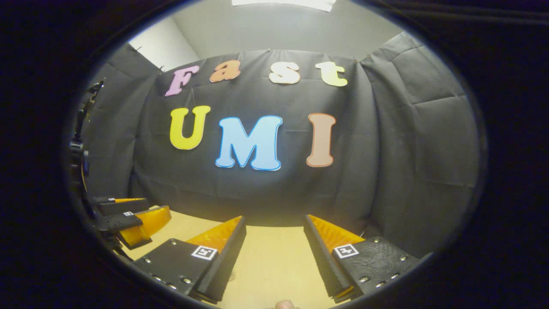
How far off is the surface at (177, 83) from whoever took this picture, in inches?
29.9
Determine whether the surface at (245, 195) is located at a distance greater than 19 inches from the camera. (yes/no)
yes
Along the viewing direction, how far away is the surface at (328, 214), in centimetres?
66.4
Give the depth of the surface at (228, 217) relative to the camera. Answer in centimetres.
68.8
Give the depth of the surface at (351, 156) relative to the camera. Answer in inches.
26.2
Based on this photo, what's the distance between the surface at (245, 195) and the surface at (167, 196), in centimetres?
57.3
